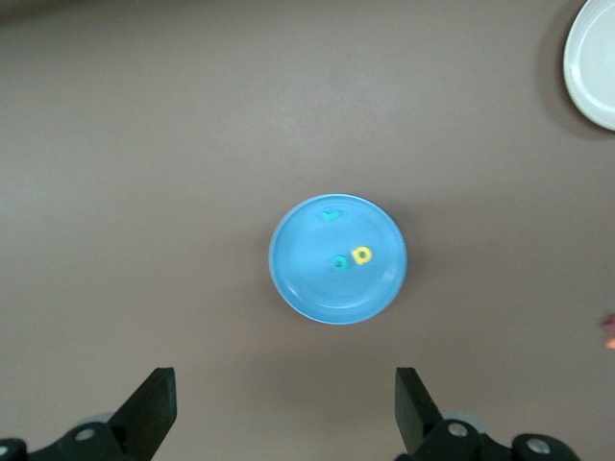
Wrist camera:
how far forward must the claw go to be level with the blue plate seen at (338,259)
~394 millimetres
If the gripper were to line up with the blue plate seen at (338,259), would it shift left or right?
right
